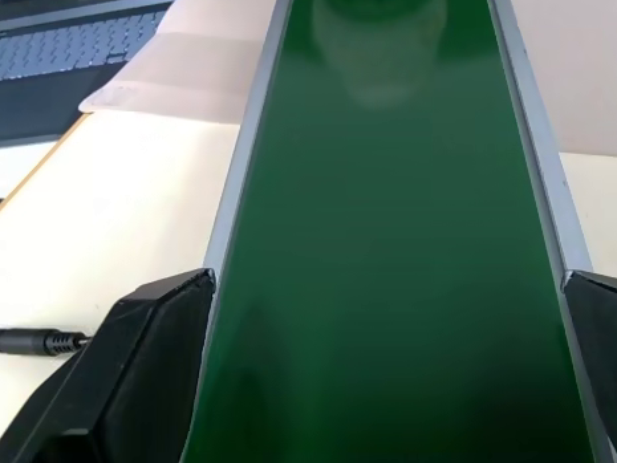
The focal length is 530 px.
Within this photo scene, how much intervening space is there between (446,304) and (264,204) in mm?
55

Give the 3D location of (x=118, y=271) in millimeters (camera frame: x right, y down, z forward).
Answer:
(-87, 19, 247)

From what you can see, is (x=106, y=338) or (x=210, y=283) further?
(x=210, y=283)

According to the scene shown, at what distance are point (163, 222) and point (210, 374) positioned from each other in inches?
6.63

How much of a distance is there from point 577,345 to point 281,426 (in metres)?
0.060

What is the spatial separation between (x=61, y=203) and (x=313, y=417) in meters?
0.238

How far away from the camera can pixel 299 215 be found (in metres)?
0.136

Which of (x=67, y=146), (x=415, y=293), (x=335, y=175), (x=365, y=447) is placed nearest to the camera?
(x=365, y=447)

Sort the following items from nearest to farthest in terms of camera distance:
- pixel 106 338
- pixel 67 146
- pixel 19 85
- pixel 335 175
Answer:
pixel 106 338
pixel 335 175
pixel 67 146
pixel 19 85

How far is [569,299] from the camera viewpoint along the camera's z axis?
0.094 meters

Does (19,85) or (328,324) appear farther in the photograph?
(19,85)

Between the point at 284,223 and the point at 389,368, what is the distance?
48mm

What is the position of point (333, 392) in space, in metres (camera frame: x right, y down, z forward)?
(0.005, 0.032, 0.102)

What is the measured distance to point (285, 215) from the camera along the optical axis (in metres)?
0.136

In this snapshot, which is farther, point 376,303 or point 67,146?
point 67,146

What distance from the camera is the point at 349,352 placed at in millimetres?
108

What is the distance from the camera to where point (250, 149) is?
0.510 ft

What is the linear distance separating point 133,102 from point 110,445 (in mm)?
308

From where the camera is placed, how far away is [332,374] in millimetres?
105

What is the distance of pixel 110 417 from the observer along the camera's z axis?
6.1 centimetres

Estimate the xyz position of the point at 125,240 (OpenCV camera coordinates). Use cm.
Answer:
(-8.9, 0.5, 26.1)

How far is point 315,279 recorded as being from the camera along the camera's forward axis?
12.2 cm

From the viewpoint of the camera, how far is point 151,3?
0.545m
